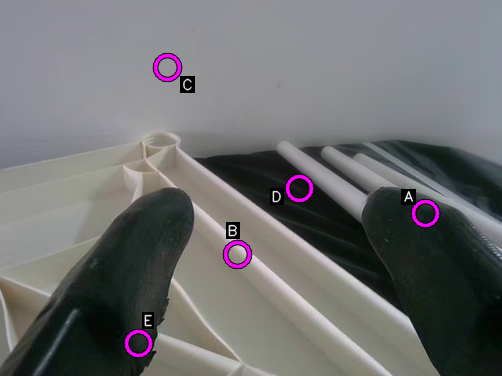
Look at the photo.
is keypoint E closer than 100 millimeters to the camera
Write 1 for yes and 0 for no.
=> 1
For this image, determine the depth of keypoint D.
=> 510 millimeters
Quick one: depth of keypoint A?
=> 74 millimeters
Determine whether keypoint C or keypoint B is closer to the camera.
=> keypoint B
